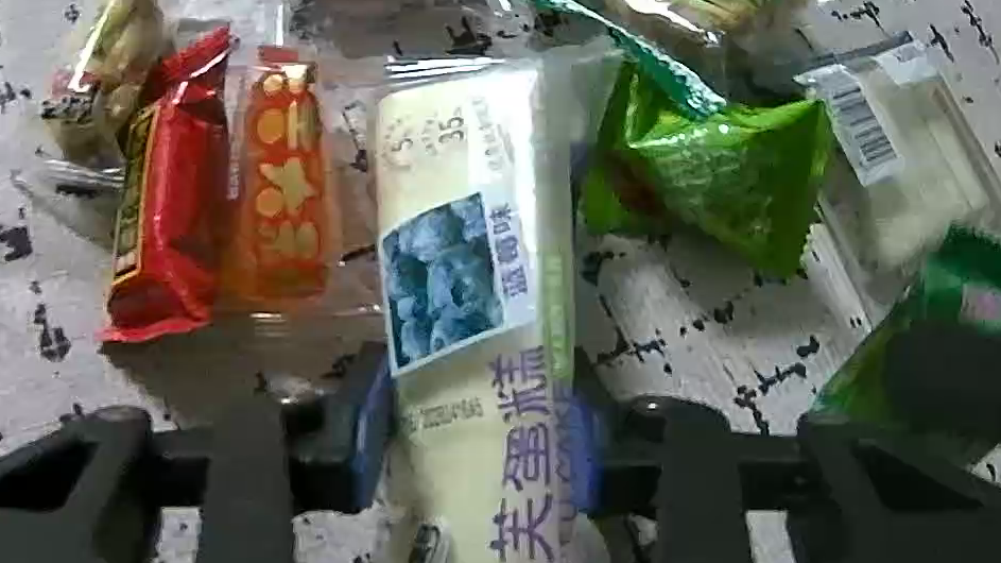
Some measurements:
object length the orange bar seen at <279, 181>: 5.2 centimetres
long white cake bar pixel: <476, 234>
